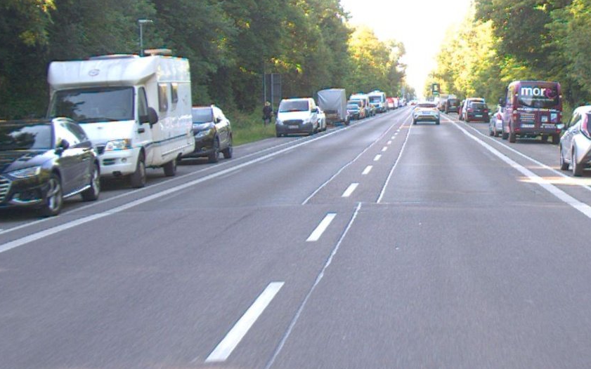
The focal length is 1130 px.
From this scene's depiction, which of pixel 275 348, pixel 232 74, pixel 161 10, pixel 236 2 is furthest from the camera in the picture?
pixel 232 74

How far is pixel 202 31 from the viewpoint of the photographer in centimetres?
6514

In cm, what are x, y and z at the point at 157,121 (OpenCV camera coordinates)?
(-281, -125, 2386)

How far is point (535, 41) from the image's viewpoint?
7637cm

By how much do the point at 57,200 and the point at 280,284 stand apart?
908 cm

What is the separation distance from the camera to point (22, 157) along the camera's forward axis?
17.7 meters

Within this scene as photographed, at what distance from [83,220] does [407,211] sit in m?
4.63

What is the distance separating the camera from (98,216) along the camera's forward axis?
57.3 feet

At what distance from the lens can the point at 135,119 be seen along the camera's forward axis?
23.7m

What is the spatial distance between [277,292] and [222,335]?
71.8 inches

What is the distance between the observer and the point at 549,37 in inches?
3020

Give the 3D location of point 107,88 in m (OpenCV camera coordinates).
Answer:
(-3.85, -1.91, 24.15)

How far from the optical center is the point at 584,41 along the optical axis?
58314 millimetres

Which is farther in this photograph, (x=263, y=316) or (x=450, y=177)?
(x=450, y=177)

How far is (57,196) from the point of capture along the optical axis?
18119 mm

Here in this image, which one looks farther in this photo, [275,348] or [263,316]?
[263,316]

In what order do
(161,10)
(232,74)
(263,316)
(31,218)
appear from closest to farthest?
(263,316) < (31,218) < (161,10) < (232,74)

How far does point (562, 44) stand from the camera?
65913 mm

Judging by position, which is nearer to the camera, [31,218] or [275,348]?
[275,348]

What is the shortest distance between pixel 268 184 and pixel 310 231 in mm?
8914

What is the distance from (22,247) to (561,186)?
1020cm

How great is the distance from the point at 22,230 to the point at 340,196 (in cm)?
524

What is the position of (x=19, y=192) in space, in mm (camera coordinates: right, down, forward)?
(-4011, 90, 17442)
